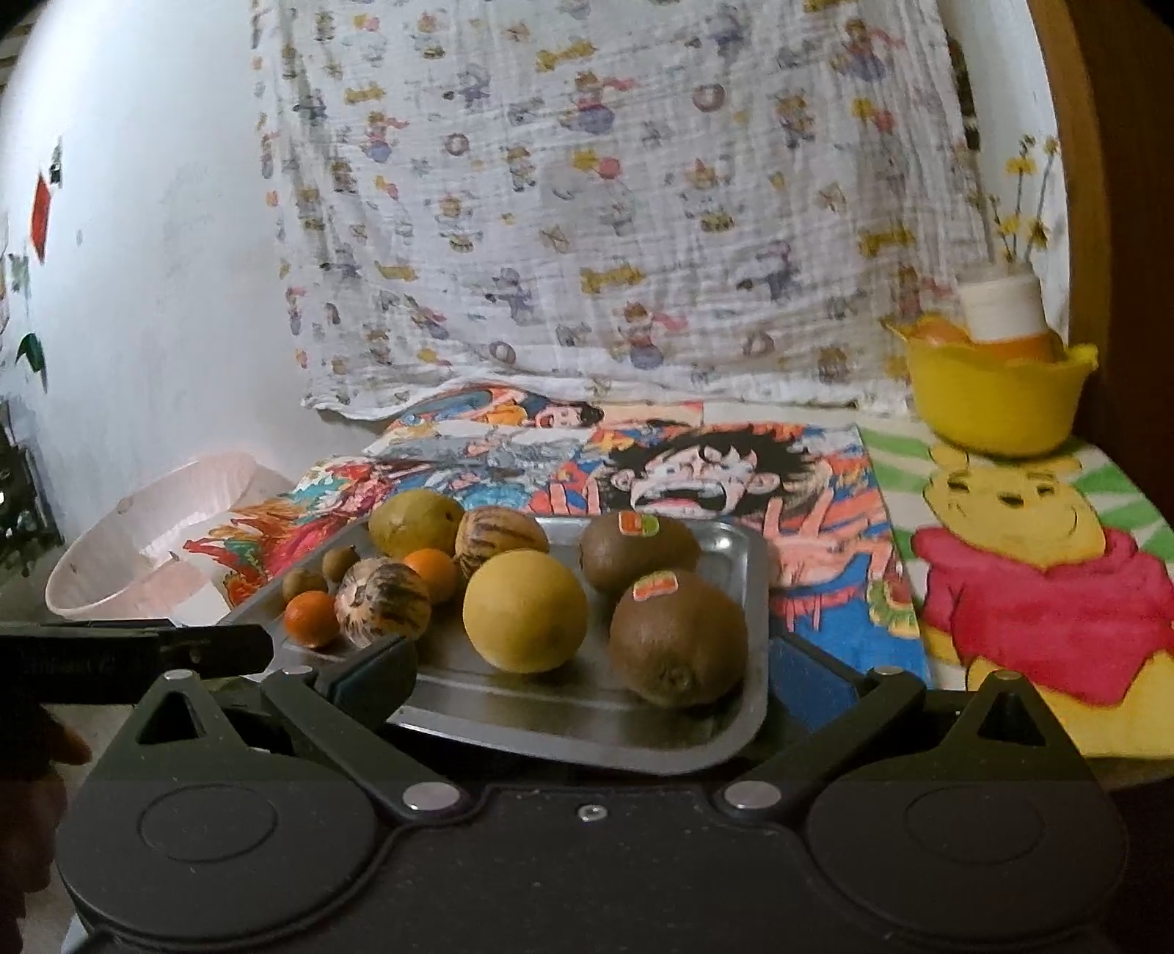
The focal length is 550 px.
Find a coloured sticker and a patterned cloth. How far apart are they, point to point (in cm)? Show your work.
Coloured sticker: pixel (662, 584), depth ≈ 21.5 cm
Patterned cloth: pixel (617, 200), depth ≈ 54.1 cm
Offset across the image ≈ 36.9 cm
Depth offset = 54.1 - 21.5 = 32.6 cm
Total distance = √(offset across the image² + depth offset²) = √(36.9² + 32.6²) = 49.2 cm
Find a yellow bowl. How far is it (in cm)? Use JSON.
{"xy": [984, 402], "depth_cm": 36.5}
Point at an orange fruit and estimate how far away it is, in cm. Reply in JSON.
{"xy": [312, 624], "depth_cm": 26.4}
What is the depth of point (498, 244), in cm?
60.6
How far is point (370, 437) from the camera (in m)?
0.852
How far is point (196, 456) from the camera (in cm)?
109.6
